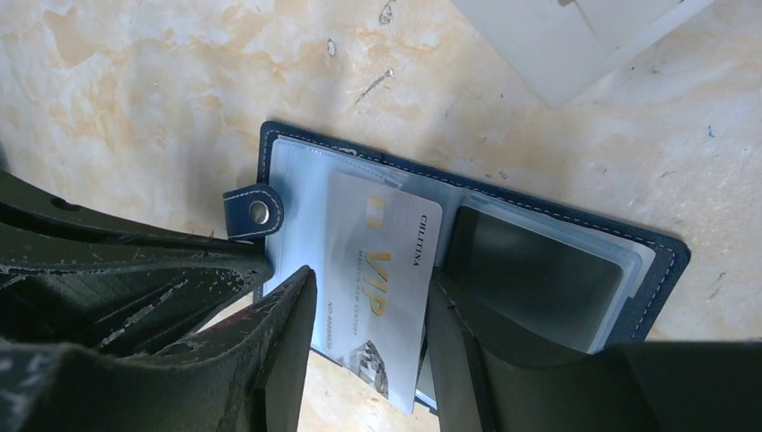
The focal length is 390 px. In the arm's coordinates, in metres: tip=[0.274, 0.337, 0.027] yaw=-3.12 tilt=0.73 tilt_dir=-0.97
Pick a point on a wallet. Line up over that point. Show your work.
Wallet: pixel (570, 270)
Going straight down, the gripper lands at: (373, 270)
Offset right in the picture ≈ 0.067 m
Offset up in the picture ≈ 0.013 m
Picture right, in the arm's axes = (cos(yaw), sin(yaw)) = (cos(-3.12), sin(-3.12)) = (-1.000, -0.022)
Picture up, in the arm's axes = (-sin(yaw), cos(yaw)) = (0.022, -1.000)
Move = offset right * picture right + offset up * picture up = 0.067 * (-1.000, -0.022) + 0.013 * (0.022, -1.000) = (-0.067, -0.014) m
Goal = tip + move = (0.274, 0.337) + (-0.067, -0.014) = (0.207, 0.323) m
Length of the move = sqrt((-0.067)^2 + (-0.014)^2) = 0.068 m
Lined up before the move (within 0.02 m)? 0.068 >= 0.02, so no
